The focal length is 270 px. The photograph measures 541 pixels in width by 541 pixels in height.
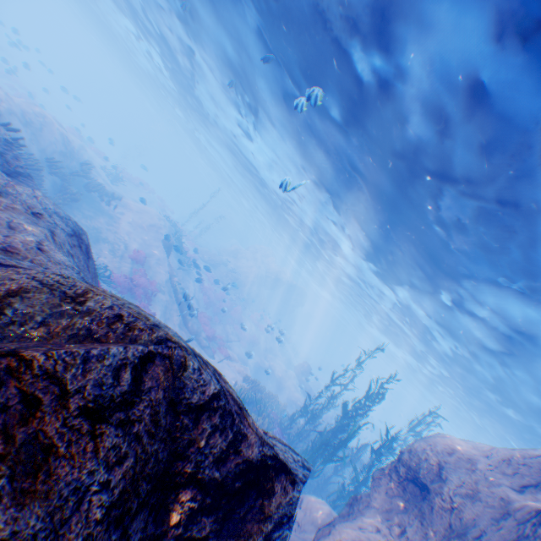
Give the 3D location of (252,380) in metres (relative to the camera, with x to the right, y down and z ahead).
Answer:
(-1.27, 7.73, 18.95)

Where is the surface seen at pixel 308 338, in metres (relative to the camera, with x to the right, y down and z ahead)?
(9.14, 16.16, 64.25)

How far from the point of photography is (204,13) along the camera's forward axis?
12891 millimetres

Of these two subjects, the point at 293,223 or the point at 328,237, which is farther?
the point at 293,223

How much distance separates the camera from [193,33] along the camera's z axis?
15.4m

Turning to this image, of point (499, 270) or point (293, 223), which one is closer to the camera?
point (499, 270)

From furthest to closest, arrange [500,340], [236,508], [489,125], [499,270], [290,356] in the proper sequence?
[290,356] > [500,340] > [499,270] > [489,125] > [236,508]

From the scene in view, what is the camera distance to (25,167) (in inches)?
288

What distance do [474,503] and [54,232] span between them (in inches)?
387

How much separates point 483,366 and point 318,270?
2506cm

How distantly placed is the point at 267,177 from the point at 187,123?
21472mm

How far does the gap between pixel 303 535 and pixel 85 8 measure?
57.7m

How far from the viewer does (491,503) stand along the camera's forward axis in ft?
18.5

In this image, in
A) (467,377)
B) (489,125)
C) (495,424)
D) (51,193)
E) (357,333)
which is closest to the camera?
(489,125)

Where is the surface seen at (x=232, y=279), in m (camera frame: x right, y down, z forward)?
(-4.70, 1.08, 33.03)

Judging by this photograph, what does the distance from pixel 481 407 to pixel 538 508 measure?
2497 cm

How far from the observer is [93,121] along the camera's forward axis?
73312 millimetres

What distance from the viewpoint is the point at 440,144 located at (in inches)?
305

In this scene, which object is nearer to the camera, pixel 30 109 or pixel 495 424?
pixel 30 109

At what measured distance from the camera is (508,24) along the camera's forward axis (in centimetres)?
484

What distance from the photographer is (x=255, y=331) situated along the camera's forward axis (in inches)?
1302

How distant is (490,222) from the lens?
8367mm

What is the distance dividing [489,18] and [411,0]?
1.70 meters
